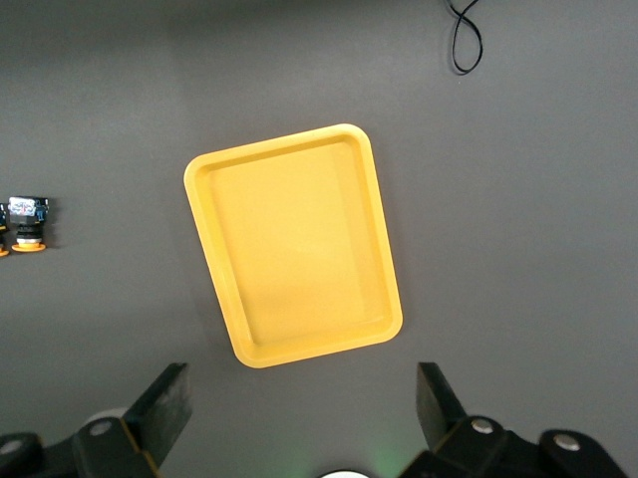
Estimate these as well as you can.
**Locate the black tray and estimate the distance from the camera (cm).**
no black tray visible

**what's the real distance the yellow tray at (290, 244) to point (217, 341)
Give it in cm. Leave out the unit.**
20.0

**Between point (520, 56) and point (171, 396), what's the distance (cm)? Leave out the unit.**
61.6

